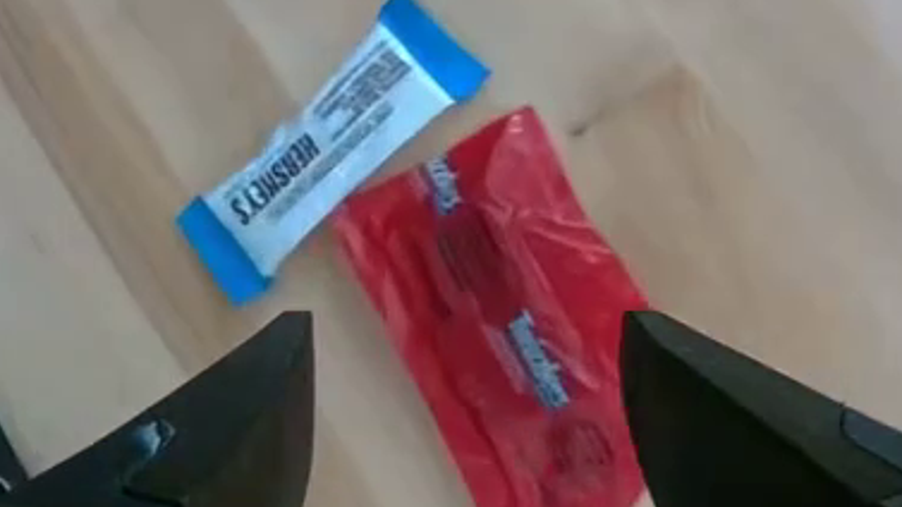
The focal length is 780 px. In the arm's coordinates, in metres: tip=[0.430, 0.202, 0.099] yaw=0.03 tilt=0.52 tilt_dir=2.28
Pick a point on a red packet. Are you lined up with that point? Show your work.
Red packet: pixel (506, 333)
Spot straight below the gripper: (582, 309)
Error right in the image ≈ -0.019 m
Error up in the image ≈ -0.006 m
Image right, in the arm's axes = (cos(yaw), sin(yaw)) = (cos(0.03), sin(0.03)) = (1.000, 0.030)
Image up, in the arm's axes = (-sin(yaw), cos(yaw)) = (-0.030, 1.000)
Move = error right * image right + error up * image up = -0.019 * (1.000, 0.030) + (-0.006) * (-0.030, 1.000) = (-0.019, -0.007) m
Target = tip + move = (0.430, 0.202) + (-0.019, -0.007) = (0.411, 0.195) m
Distance to move = sqrt((-0.019)^2 + (-0.007)^2) = 0.02025 m
Lined up (within 0.02 m)? 0.02025 >= 0.02, so no
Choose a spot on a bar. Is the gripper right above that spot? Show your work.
Bar: pixel (331, 147)
Spot straight below the gripper: (582, 309)
Error right in the image ≈ -0.065 m
Error up in the image ≈ 0.042 m
Image right, in the arm's axes = (cos(yaw), sin(yaw)) = (cos(0.03), sin(0.03)) = (1.000, 0.030)
Image up, in the arm's axes = (-sin(yaw), cos(yaw)) = (-0.030, 1.000)
Move = error right * image right + error up * image up = -0.065 * (1.000, 0.030) + 0.042 * (-0.030, 1.000) = (-0.066, 0.040) m
Target = tip + move = (0.430, 0.202) + (-0.066, 0.040) = (0.364, 0.242) m
Distance to move = sqrt((-0.066)^2 + 0.040^2) = 0.077 m
Lined up (within 0.02 m)? 0.077 >= 0.02, so no
